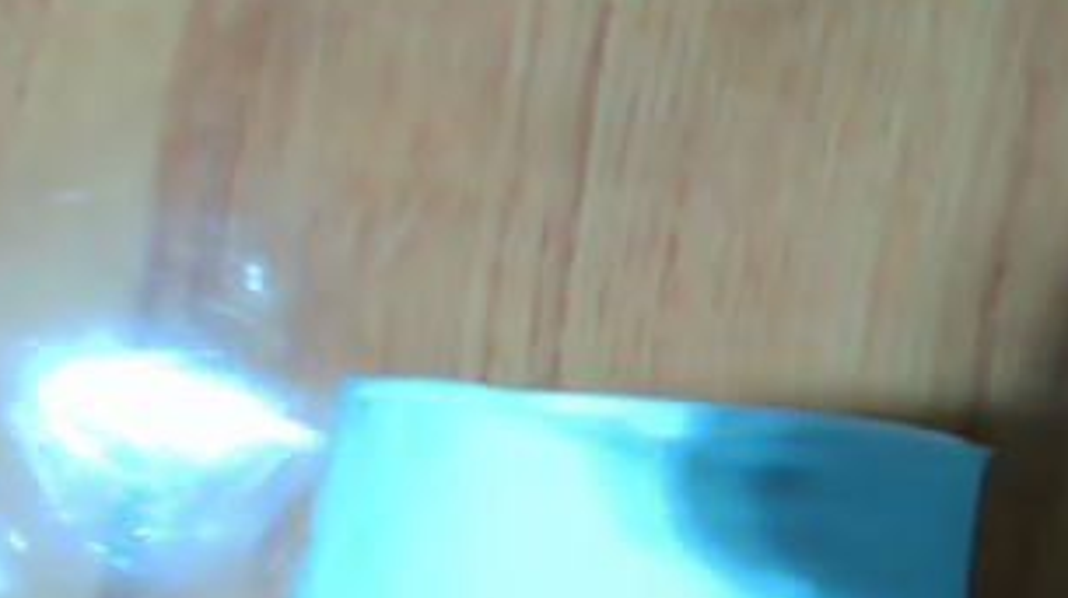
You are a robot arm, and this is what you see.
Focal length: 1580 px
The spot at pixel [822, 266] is 0.0 in above the table.
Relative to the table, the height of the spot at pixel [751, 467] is 3.5 in.
